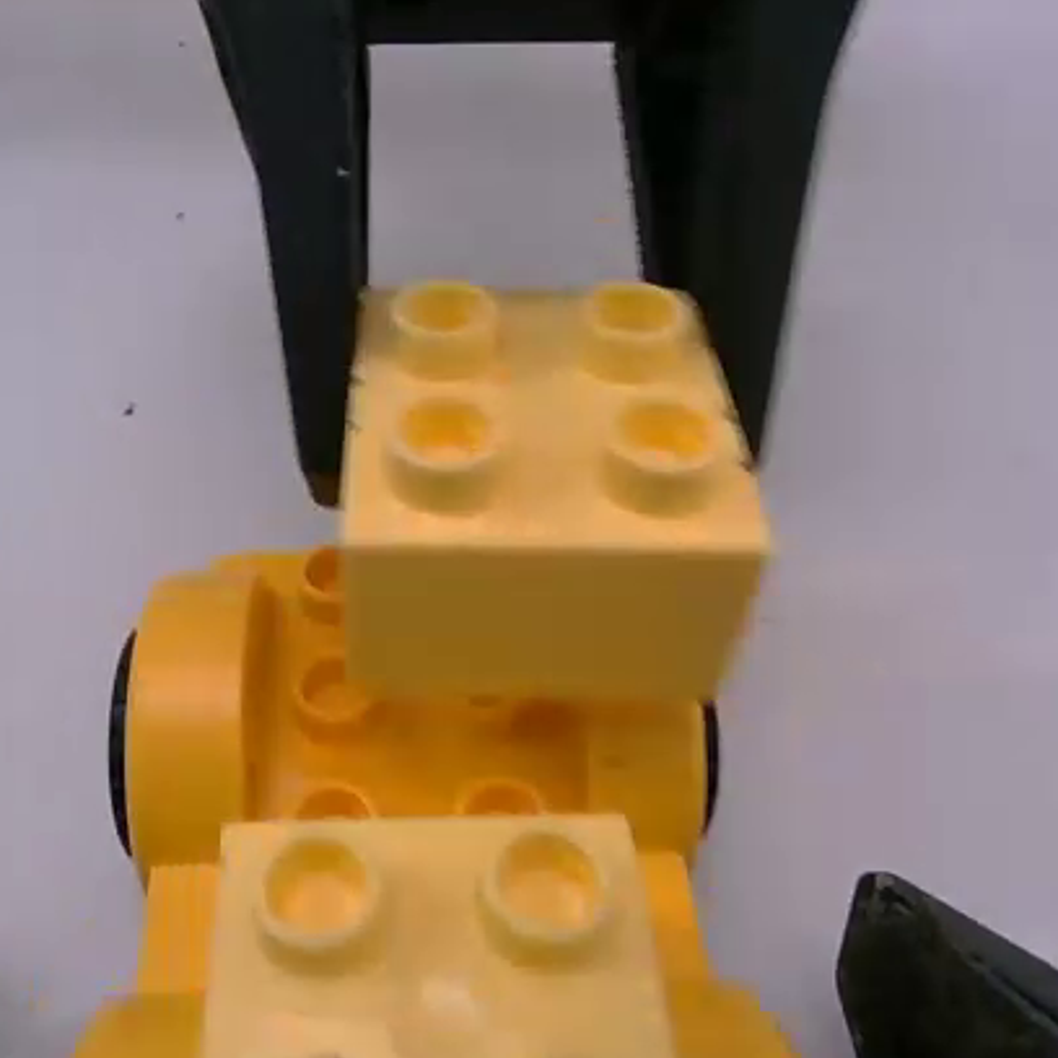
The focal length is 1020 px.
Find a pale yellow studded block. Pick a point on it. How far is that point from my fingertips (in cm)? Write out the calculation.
Where the fingertips would meet: at (397, 940), depth: about 9.5 cm
Pale yellow studded block: at (434, 989), depth: about 6.9 cm
Forward = object depth - fingertip depth = 6.9 - 9.5 = -2.6 cm
Right of the fingertips: about 0.2 cm
Down from the fingertips: about -0.6 cm
Total distance = sqrt(forward^2 + right^2 + down^2) = sqrt((-2.6)^2 + 0.2^2 + (-0.6)^2) = 2.7 cm
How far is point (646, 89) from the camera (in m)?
0.126
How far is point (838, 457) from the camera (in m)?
0.169
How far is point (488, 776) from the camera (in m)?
0.097
